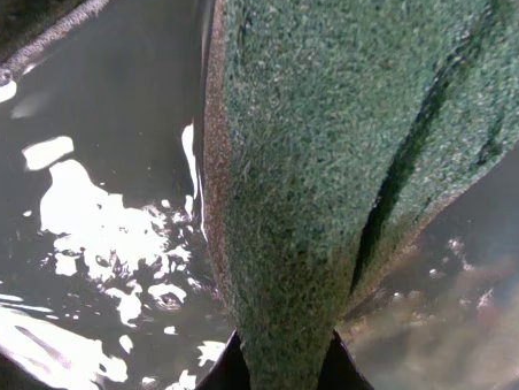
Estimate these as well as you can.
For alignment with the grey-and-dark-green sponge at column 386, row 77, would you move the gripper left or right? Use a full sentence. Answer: With respect to the fingers, the grey-and-dark-green sponge at column 386, row 77 is located on the right.
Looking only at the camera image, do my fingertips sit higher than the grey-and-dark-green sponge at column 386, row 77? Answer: No.
